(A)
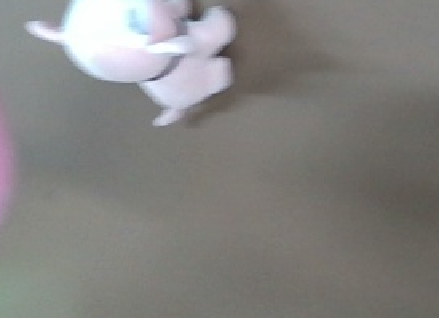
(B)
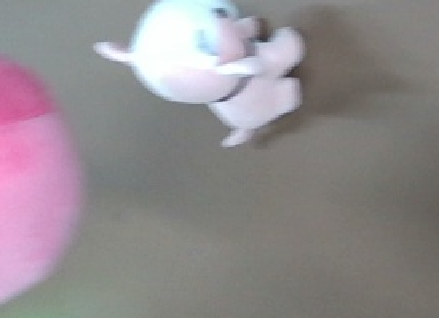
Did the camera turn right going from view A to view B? No.
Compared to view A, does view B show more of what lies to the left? Yes.
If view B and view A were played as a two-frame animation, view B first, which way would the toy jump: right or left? Left.
